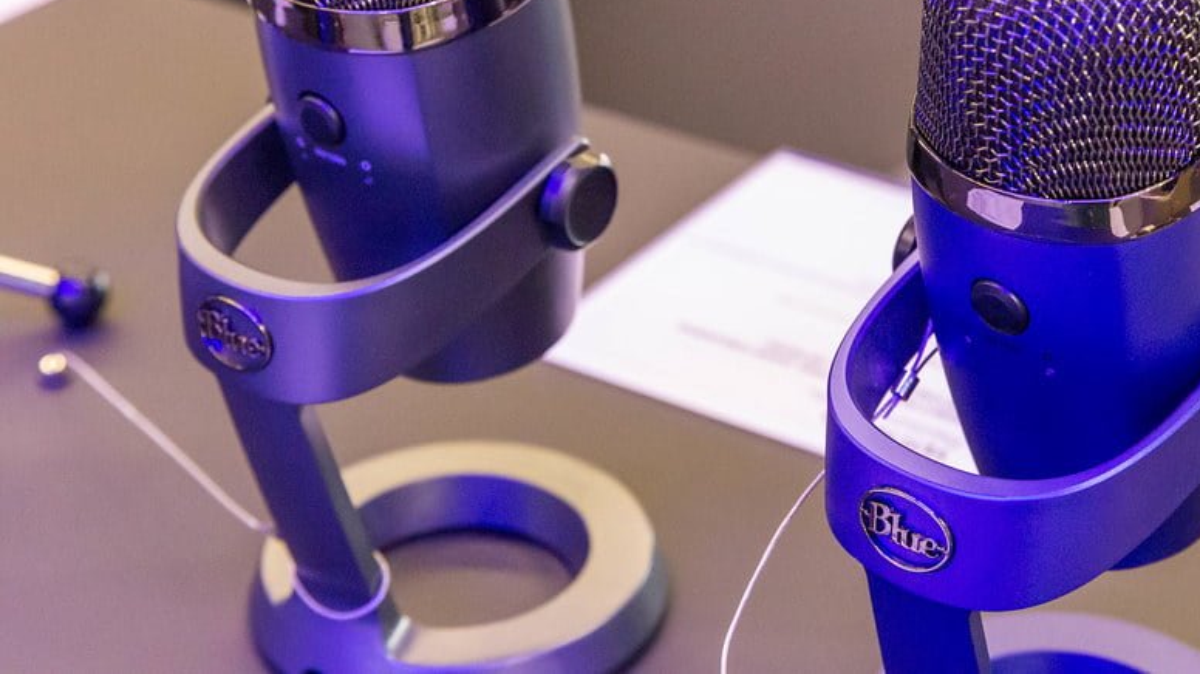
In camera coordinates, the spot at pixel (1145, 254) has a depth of 52.3 centimeters.
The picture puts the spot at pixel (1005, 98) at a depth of 51.1 centimeters.
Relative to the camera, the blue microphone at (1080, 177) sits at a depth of 51.5 centimeters.
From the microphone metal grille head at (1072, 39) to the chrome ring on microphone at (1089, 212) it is 3.3 centimeters.
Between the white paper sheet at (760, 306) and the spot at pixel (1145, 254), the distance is 25.2 centimeters.
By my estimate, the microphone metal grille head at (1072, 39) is 50.5 centimeters from the camera.
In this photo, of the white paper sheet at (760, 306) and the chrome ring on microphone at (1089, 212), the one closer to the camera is the chrome ring on microphone.
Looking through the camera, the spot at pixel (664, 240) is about 79.1 centimeters away.
